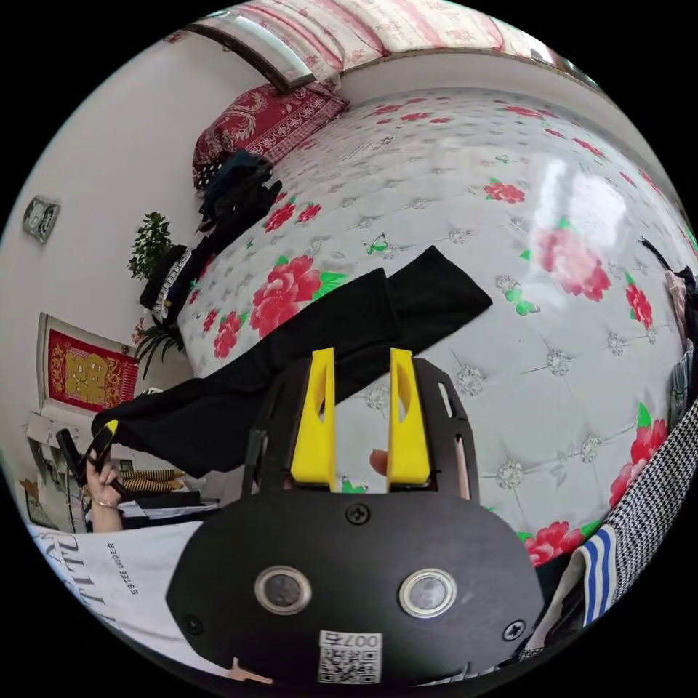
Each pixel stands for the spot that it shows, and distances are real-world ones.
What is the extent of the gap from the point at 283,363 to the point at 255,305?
232mm

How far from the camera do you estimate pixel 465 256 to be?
28.4 cm

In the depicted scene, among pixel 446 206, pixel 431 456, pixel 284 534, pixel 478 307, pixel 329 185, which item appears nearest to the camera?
pixel 284 534

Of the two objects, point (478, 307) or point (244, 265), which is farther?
point (244, 265)

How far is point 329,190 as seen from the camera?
1.758 ft

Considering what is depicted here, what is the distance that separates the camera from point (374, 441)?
0.272 m

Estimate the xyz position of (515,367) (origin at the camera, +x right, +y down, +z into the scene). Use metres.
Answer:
(0.217, 0.015, 0.215)

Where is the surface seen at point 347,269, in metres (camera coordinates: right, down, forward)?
(-0.005, -0.172, 0.386)

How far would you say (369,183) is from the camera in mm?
454

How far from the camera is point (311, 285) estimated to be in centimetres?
41.9

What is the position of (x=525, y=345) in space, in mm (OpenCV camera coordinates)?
(235, -14, 215)

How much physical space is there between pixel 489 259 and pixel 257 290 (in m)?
0.548

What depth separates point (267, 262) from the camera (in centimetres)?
54.5

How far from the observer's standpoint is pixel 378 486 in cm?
25.0

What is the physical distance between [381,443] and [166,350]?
210.2cm

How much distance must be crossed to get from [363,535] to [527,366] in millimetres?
286

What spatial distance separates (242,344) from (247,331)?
1.35 inches

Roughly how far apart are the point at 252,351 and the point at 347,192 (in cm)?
51.4

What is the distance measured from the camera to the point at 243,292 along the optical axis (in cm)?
55.7

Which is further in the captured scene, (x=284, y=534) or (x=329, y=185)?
(x=329, y=185)

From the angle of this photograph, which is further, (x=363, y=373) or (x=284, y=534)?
(x=363, y=373)

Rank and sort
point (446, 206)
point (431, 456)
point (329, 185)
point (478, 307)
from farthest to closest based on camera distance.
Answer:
1. point (329, 185)
2. point (446, 206)
3. point (478, 307)
4. point (431, 456)

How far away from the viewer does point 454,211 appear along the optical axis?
0.314 meters
